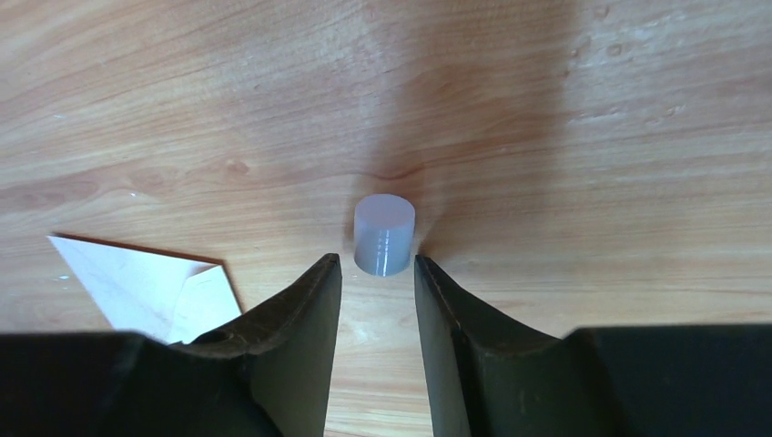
- the white cap at pixel [384, 213] - width: 2.1 centimetres
- camera range to the white cap at pixel [384, 213]: 13.5 centimetres
